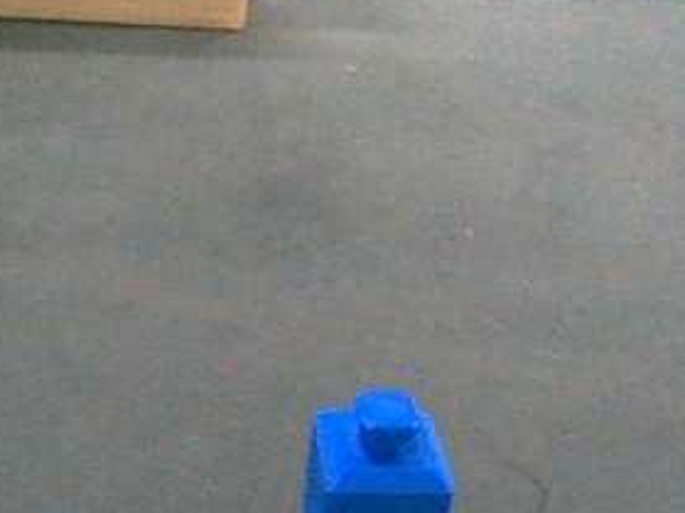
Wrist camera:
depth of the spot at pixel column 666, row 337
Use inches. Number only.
24.0
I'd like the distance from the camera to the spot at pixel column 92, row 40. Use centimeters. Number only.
111.0
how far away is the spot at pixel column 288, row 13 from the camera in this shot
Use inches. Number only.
51.0
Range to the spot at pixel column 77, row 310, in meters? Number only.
0.569
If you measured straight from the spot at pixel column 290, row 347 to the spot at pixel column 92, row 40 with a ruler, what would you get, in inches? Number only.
26.7
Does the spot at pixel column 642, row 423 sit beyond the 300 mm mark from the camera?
Yes
